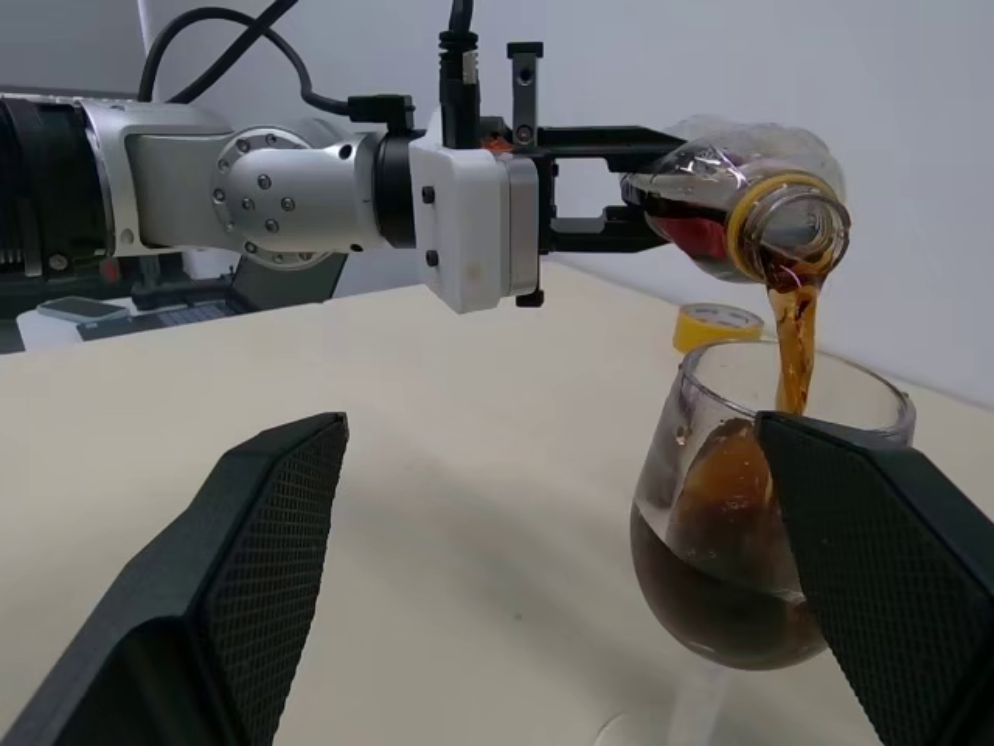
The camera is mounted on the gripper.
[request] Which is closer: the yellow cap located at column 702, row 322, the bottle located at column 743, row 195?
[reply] That's the bottle.
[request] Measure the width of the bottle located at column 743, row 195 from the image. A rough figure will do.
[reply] Roughly 4 centimeters.
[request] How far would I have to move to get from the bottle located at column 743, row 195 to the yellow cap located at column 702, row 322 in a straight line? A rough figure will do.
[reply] approx 45 centimeters
